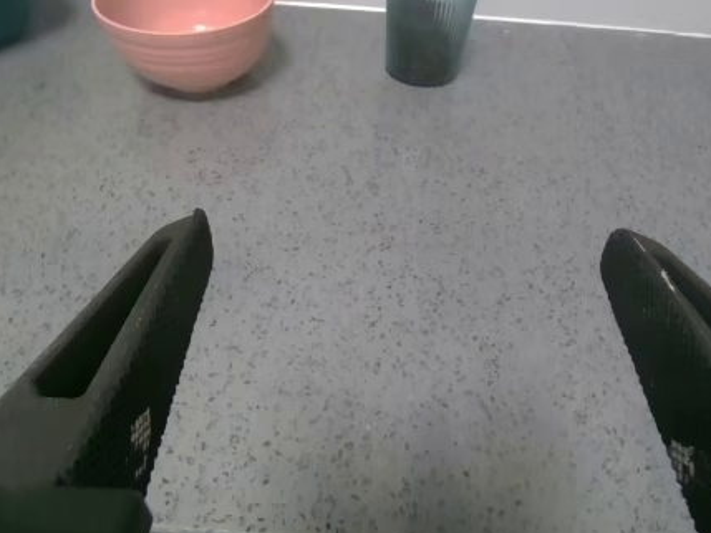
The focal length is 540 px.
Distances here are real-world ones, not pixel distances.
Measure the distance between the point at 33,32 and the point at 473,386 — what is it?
1.841 feet

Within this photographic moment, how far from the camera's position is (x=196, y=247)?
0.11 meters

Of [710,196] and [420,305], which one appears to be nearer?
[420,305]

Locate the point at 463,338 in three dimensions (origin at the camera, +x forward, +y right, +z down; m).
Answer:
(0.315, 0.063, 0.042)

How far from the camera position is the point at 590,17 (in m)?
0.60

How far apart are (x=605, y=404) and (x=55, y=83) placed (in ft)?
1.68

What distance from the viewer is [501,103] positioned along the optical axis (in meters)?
0.49

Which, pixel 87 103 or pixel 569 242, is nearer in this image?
pixel 569 242

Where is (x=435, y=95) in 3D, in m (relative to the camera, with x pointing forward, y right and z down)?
(0.494, 0.074, -0.158)

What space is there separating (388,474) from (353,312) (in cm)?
9.9

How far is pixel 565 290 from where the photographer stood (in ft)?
1.12

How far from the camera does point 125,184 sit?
0.40 metres

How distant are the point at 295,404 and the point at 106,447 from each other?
8.44 inches

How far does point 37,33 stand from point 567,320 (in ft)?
1.88

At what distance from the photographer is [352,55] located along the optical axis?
0.54 meters

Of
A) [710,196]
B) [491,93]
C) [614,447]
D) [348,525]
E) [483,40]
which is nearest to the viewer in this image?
[348,525]

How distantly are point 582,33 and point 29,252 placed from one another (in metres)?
0.59

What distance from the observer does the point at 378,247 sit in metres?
0.36

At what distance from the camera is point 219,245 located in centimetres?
35.7

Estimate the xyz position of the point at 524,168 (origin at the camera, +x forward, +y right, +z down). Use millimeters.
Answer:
(426, 135, -78)

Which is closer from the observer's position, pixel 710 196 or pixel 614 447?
pixel 614 447

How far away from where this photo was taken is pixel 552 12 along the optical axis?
60.1cm

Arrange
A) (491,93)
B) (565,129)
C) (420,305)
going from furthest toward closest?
(491,93) > (565,129) > (420,305)
